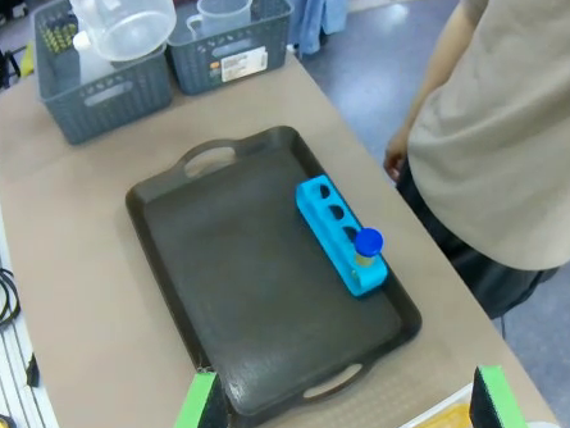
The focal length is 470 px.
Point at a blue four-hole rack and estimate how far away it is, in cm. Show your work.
Pixel: (336, 231)
Edges: (312, 178), (379, 286)
Apparent size = sqrt((379 - 312)^2 + (286 - 178)^2) = 127 px
True size ≈ 17.5 cm
Distance from the camera = focal length * true size / apparent size = 470 * 17.5 / 127 = 64.8 cm
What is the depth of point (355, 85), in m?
2.057
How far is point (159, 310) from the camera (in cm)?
59.6
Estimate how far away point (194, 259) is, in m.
0.629
